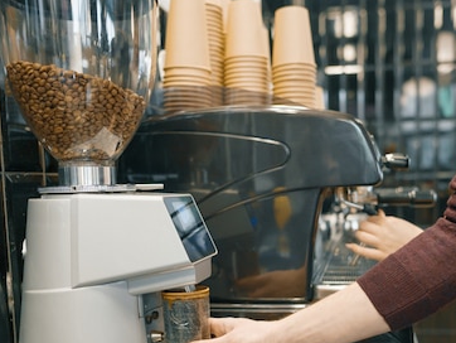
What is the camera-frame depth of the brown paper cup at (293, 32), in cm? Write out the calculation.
Edge pixels: (293, 5), (293, 63)
Real size across the view ~ 14.8 cm
Size in the image = 63 - 5 = 58 px
Focal length ~ 590 px
Depth = focal length * real size / size in the image = 590 * 14.8 / 58 = 150.6 cm
